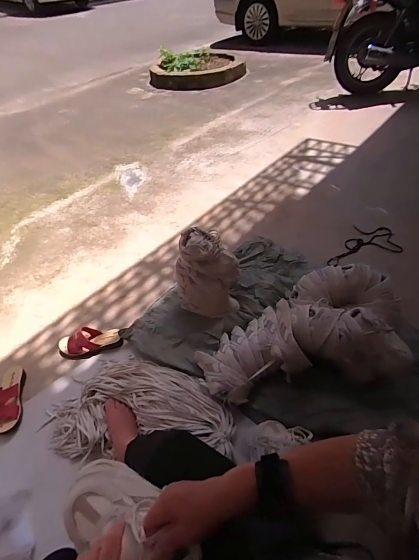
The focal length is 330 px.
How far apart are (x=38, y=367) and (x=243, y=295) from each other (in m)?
0.793

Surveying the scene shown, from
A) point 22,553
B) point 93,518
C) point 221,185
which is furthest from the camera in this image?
point 221,185

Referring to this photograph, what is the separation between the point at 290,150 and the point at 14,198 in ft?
6.480

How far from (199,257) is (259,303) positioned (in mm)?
316

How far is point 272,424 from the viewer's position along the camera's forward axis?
85.7cm

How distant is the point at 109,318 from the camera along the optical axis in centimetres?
132.6

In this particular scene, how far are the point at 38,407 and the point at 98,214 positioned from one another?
1186 millimetres

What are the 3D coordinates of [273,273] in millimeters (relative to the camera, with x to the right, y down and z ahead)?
(266, -27, 1381)

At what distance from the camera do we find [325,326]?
0.934 m

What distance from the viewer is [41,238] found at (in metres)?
1.780

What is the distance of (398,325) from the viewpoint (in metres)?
1.088

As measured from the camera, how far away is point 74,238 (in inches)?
69.66

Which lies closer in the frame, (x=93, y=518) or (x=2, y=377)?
(x=93, y=518)

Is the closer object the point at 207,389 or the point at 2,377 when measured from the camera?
the point at 207,389

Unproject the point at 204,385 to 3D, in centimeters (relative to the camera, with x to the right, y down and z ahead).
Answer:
(-1.7, 31.3, 100.2)

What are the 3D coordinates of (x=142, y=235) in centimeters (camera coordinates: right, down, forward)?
(-35.9, -23.6, 175.8)

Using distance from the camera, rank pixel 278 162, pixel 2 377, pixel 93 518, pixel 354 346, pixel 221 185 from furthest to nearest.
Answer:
pixel 278 162, pixel 221 185, pixel 2 377, pixel 354 346, pixel 93 518

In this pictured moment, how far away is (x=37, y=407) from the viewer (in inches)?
41.45

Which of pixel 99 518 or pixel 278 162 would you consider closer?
pixel 99 518

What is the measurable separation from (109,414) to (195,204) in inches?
52.17

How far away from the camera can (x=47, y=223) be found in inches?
75.23

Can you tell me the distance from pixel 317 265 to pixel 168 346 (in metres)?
0.759

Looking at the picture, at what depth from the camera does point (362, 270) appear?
45.11 inches
